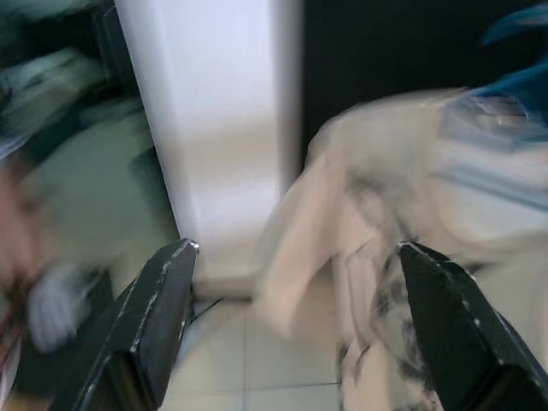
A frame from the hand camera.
Input: Which of these is closer to the viewer: the surface at (427, 285) or the surface at (358, 159)?
Output: surface at (427, 285)
Input: Which of these is closer to the viewer: the surface at (342, 169) or the surface at (239, 381)?
Output: surface at (342, 169)
Input: what is distance of the surface at (408, 168) to the camera
Give it in inches. Round it. Number only.
Output: 13
Input: From the camera, how far is the surface at (386, 208), in inches? Round it. Number only.
Output: 14
Input: I want to know how far the surface at (354, 193) is from the camera. Give it in inches. Round it. Number only.
Output: 14
